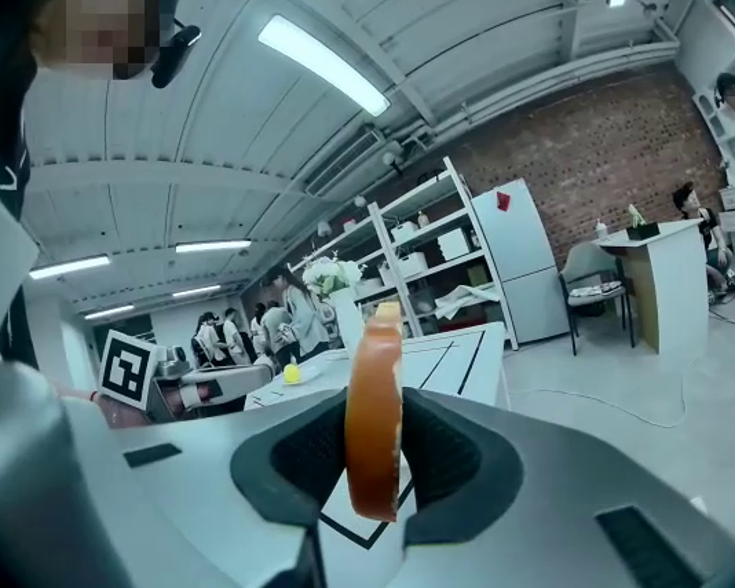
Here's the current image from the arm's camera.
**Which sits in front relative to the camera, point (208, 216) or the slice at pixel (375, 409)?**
slice at pixel (375, 409)

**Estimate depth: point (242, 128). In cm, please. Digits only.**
153.5

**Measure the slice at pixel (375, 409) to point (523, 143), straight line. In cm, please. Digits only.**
304.2

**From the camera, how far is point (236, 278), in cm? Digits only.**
490.4

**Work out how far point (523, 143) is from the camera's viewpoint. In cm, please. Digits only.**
172.2

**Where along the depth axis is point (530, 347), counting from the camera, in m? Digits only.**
1.646

